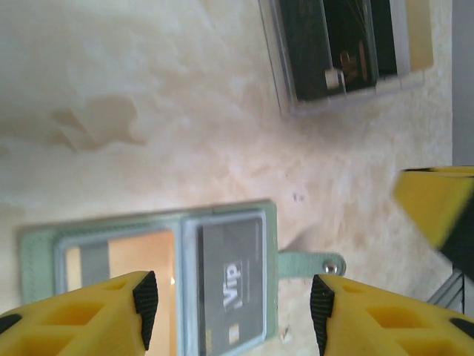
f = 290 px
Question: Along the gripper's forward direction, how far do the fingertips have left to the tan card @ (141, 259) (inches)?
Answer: Roughly 1.9 inches.

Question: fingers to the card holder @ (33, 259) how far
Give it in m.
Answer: It measures 0.095 meters.

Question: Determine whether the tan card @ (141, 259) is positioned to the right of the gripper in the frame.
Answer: No

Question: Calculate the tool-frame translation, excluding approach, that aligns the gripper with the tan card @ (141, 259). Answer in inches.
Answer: You'd move 1.9 inches to the left and 1.2 inches down.

